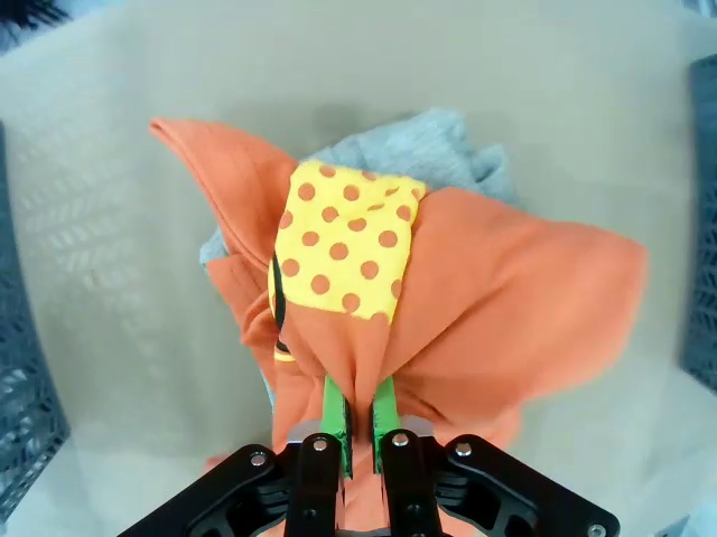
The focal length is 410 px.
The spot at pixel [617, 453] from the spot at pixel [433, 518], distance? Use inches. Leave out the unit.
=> 13.6
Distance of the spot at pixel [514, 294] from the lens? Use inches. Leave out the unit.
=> 5.2
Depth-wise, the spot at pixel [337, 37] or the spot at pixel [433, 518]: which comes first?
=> spot at pixel [433, 518]
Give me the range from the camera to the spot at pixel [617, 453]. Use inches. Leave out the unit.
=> 11.8
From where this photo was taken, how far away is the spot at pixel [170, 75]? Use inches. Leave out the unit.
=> 8.5
